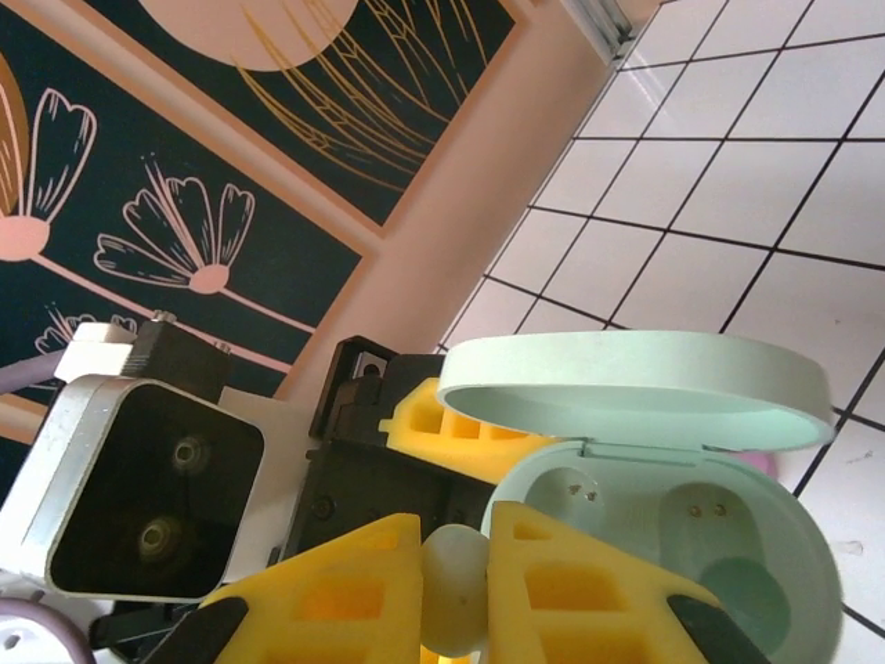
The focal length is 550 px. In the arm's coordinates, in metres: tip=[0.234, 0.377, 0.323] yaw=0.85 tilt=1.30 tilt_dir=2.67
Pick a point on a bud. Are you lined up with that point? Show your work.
Bud: pixel (454, 588)
Spot straight below the gripper: below the picture
Offset right in the picture ≈ 0.008 m
Offset up in the picture ≈ -0.012 m (measured parallel to the ground, though from here the point appears above the landing spot)
Picture right, in the arm's axes = (cos(yaw), sin(yaw)) = (cos(0.85), sin(0.85)) = (0.660, 0.751)
Picture up, in the arm's axes = (-sin(yaw), cos(yaw)) = (-0.751, 0.660)
Move = offset right × picture right + offset up × picture up = 0.008 × (0.660, 0.751) + (-0.012) × (-0.751, 0.660) = (0.014, -0.002) m
Goal = tip + move = (0.234, 0.377) + (0.014, -0.002) = (0.248, 0.375) m
Length of the move = √(0.014² + (-0.002)²) = 0.014 m
Lined up (within 0.02 m)? 0.014 < 0.02, so yes
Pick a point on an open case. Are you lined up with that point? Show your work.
Open case: pixel (816, 581)
Spot straight below the gripper: below the picture
Offset right in the picture ≈ 0.045 m
Offset up in the picture ≈ -0.010 m (measured parallel to the ground, though from here the point appears above the landing spot)
Picture right, in the arm's axes = (cos(yaw), sin(yaw)) = (cos(0.85), sin(0.85)) = (0.660, 0.751)
Picture up, in the arm's axes = (-sin(yaw), cos(yaw)) = (-0.751, 0.660)
Move = offset right × picture right + offset up × picture up = 0.045 × (0.660, 0.751) + (-0.010) × (-0.751, 0.660) = (0.037, 0.027) m
Goal = tip + move = (0.234, 0.377) + (0.037, 0.027) = (0.271, 0.404) m
Length of the move = √(0.037² + 0.027²) = 0.046 m
Lined up (within 0.02 m)? 0.046 ≥ 0.02, so no
